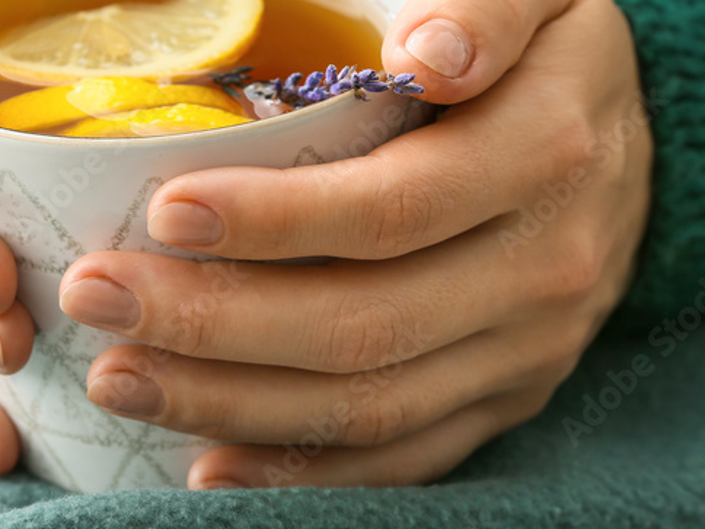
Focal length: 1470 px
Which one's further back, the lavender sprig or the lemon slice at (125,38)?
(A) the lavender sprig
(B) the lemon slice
B
